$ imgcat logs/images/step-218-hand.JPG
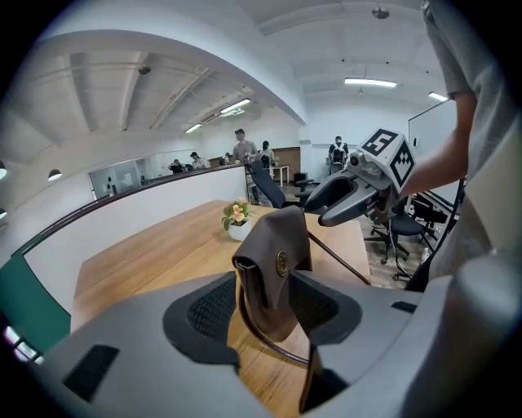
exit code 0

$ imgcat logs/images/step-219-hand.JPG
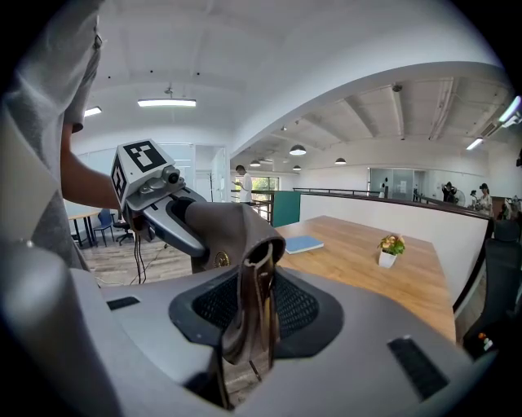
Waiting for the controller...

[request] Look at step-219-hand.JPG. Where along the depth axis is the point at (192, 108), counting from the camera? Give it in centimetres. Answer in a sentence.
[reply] I'd estimate 267 cm.
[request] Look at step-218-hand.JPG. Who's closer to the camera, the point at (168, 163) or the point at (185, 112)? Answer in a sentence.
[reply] The nearer one is the point at (185, 112).
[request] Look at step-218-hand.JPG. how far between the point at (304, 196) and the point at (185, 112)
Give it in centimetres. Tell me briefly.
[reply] approx 581 cm
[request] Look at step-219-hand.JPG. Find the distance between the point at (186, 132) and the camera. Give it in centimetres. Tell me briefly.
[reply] About 290 cm.
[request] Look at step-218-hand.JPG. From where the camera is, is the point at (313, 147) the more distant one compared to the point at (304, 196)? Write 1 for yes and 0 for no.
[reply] 1
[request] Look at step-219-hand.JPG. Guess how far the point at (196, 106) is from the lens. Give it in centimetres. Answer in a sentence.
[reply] I'd say 267 cm.
